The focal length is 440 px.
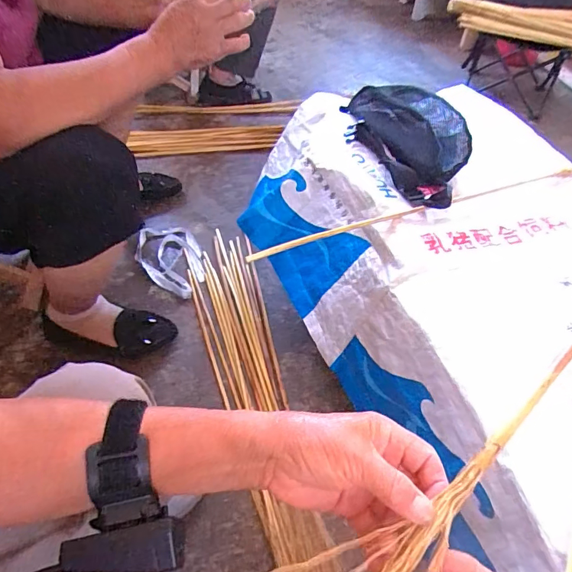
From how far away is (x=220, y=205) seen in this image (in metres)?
1.152

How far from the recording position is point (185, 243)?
101.6cm

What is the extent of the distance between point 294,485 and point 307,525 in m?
0.437

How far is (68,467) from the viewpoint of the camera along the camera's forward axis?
273 millimetres

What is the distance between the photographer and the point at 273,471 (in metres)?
0.282

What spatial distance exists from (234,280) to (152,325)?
0.749ft

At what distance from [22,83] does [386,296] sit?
50.4 centimetres

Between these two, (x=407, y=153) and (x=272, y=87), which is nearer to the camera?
(x=407, y=153)

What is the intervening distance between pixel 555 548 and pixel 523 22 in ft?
4.738

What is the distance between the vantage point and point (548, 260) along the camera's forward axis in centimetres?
64.1

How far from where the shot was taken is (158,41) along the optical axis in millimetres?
592

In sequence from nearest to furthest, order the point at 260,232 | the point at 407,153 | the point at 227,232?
the point at 407,153 → the point at 260,232 → the point at 227,232

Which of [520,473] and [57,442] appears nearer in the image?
[57,442]

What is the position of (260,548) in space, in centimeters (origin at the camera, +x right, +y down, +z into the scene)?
(-3.7, 38.1, 64.5)

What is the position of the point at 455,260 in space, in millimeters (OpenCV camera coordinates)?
(242, -36, 623)

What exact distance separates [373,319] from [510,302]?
18.5cm

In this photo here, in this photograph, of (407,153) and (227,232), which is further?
(227,232)

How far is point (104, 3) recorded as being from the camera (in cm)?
78.1

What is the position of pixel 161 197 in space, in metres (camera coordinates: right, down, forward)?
(-0.315, -0.225, 1.123)

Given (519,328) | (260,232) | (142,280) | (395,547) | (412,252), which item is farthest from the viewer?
(142,280)

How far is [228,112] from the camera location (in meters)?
1.401

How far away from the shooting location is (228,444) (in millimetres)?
282

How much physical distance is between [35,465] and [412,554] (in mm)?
229
